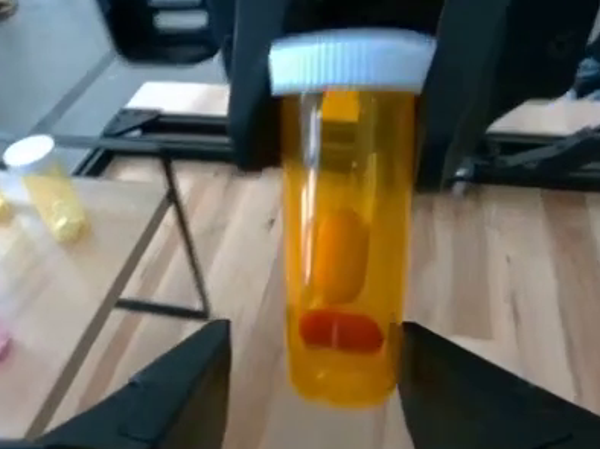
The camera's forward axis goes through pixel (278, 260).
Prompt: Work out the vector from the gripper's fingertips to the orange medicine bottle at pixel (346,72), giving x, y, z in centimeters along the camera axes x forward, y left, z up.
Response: (-2.3, -0.2, 5.2)

